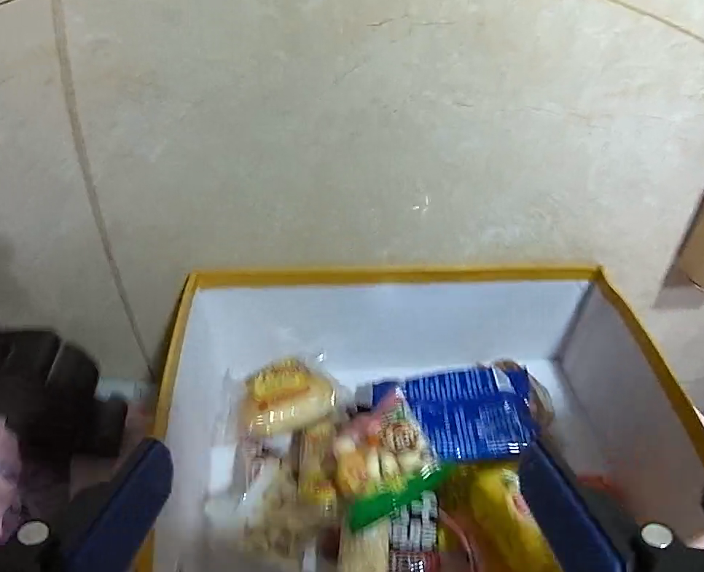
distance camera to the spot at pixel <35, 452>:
0.289 metres
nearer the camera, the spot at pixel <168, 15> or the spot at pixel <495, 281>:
the spot at pixel <168, 15>
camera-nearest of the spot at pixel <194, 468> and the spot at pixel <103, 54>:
the spot at pixel <103, 54>
